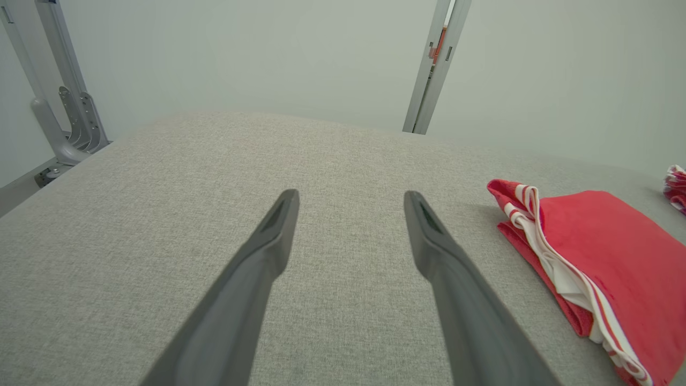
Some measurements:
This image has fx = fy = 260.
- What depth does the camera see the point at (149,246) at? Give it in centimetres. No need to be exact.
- approximately 21 cm
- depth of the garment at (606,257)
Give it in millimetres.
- approximately 229 mm
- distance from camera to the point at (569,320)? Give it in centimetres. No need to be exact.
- approximately 20 cm
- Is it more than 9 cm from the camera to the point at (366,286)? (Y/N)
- Y
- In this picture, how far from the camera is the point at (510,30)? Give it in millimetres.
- approximately 649 mm
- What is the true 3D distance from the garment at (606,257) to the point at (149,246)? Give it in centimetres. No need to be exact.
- approximately 40 cm
